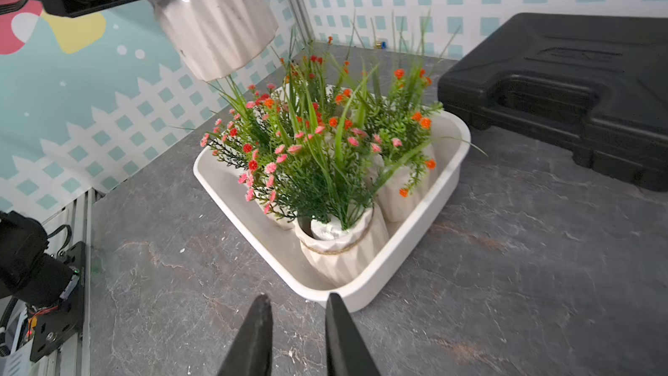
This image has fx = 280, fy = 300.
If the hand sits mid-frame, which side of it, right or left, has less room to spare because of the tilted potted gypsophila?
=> Left
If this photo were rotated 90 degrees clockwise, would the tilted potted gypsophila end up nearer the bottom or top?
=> Top
